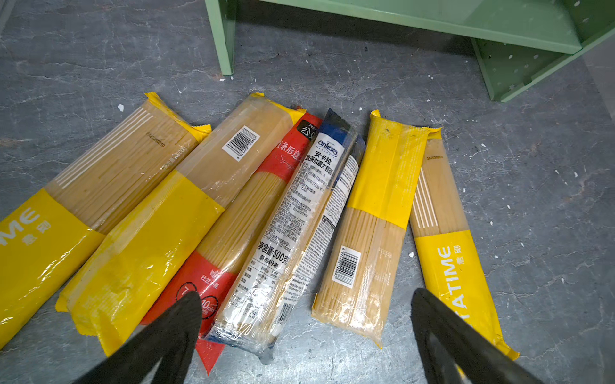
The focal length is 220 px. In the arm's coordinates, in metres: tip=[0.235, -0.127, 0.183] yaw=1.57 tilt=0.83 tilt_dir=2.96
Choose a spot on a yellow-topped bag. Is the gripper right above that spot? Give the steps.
Yellow-topped bag: at (107, 298)
Where the gripper would land: (279, 283)
Error right in the picture ≈ -0.151 m
Error up in the picture ≈ -0.009 m
Picture right, in the arm's axes = (cos(yaw), sin(yaw)) = (cos(1.57), sin(1.57)) = (0.001, 1.000)
Picture up, in the arm's axes = (-sin(yaw), cos(yaw)) = (-1.000, 0.001)
Move = error right × picture right + error up × picture up = -0.151 × (0.001, 1.000) + (-0.009) × (-1.000, 0.001) = (0.009, -0.151) m
Target = tip + move = (0.235, -0.127) + (0.009, -0.151) = (0.244, -0.278) m
Distance to move = √(0.009² + (-0.151)²) = 0.151 m
Lined up (within 0.02 m)? 0.151 ≥ 0.02, so no
